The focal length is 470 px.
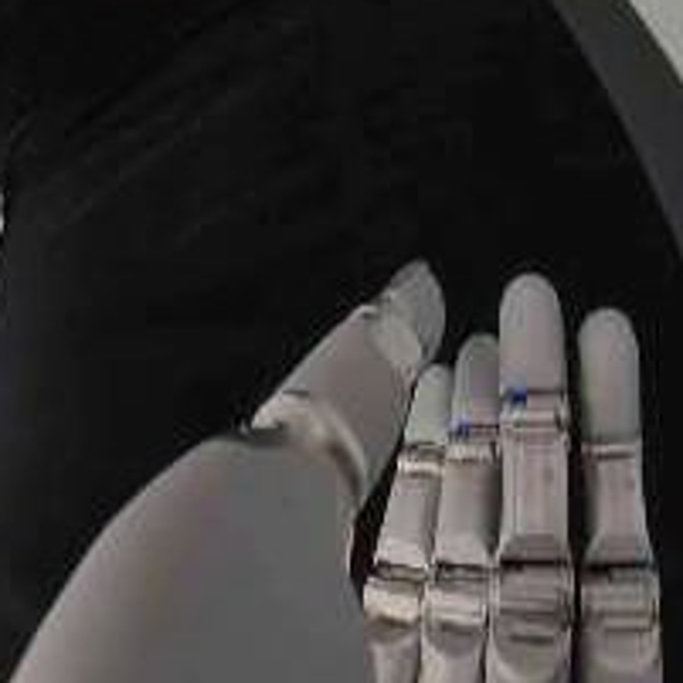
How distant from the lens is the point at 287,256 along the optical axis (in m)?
0.890

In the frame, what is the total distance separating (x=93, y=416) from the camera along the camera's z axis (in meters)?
0.979

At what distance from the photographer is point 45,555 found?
2.996ft

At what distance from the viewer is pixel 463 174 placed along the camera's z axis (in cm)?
79.9

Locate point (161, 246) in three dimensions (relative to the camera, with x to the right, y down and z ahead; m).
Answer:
(-0.421, -0.196, 1.061)

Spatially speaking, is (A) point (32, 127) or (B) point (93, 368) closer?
(B) point (93, 368)

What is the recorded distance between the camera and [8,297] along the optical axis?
1383mm

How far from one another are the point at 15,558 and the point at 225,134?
3.361ft

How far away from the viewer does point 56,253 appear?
130.6 centimetres

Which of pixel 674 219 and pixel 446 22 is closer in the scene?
pixel 674 219

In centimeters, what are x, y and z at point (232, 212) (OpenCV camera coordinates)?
(-23.0, -23.0, 99.1)

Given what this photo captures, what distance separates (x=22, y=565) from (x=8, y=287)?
33.90 inches

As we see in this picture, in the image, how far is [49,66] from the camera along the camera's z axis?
1344 mm

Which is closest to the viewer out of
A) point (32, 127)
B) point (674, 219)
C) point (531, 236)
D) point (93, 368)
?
point (674, 219)

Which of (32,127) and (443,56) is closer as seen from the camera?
(443,56)

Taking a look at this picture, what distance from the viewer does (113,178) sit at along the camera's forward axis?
4.175 feet

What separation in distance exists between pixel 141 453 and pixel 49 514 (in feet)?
1.118

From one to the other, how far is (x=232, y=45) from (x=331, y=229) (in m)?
0.674

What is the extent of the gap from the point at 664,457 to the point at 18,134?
208.7 cm

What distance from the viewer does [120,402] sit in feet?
3.127

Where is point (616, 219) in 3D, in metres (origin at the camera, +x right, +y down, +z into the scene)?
(0.431, -0.176, 0.672)

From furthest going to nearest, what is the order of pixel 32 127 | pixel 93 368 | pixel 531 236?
pixel 32 127 → pixel 93 368 → pixel 531 236

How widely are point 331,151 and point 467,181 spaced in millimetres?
285
